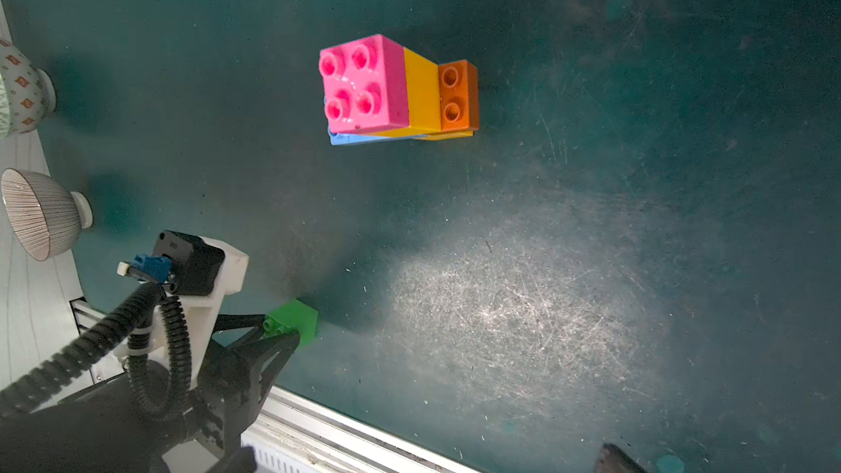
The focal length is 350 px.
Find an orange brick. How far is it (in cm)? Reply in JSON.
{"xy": [457, 74], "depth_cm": 18.0}
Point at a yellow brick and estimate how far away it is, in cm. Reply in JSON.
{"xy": [419, 68], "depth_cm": 16.8}
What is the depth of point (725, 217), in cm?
19.4
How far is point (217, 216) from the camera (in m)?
0.387
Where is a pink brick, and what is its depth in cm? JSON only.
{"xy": [361, 68], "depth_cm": 14.1}
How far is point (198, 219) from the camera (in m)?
0.404
